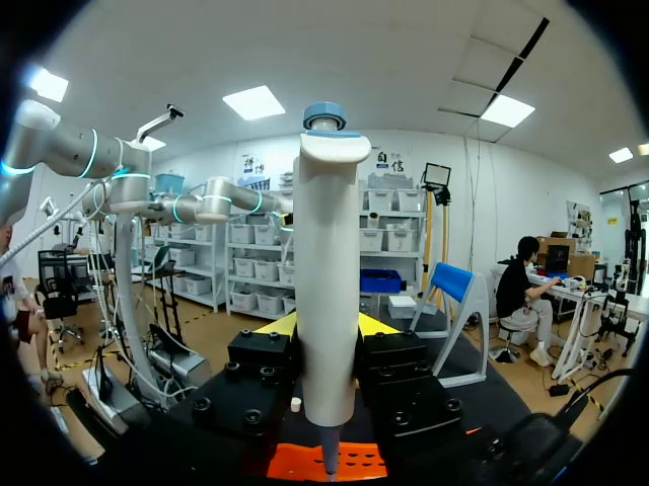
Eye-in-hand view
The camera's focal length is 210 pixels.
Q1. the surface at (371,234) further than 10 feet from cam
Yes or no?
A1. No

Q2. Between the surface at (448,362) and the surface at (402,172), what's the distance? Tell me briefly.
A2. That's roughly 8.4 feet.

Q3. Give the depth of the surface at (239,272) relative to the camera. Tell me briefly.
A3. 8.3 feet from the camera.

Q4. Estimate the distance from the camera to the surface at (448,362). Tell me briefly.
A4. That's 1.5 feet.

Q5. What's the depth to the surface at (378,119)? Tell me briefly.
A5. Maybe 8.0 feet.

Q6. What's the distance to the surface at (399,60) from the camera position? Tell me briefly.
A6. It's roughly 4.3 feet from the lens.

